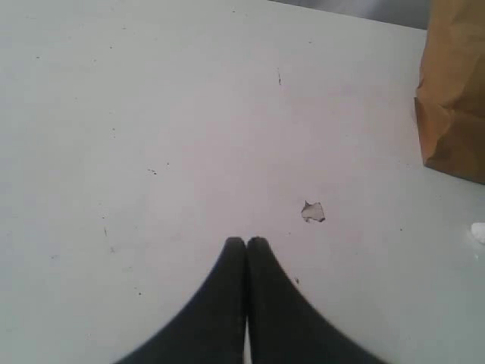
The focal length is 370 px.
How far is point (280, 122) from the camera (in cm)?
40.5
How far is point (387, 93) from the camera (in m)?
0.49
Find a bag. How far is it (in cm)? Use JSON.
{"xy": [450, 100], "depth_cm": 36.1}
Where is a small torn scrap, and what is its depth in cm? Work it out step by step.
Position in the image: (312, 211)
Edges: (301, 212), (323, 211)
Apparent size = √((323 − 301)² + (212 − 211)²) = 22 px
Physical size ≈ 1.9 cm
Distance from the camera = focal length × physical size / apparent size = 370 × 1.9 / 22 = 32.0 cm
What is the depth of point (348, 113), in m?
0.44
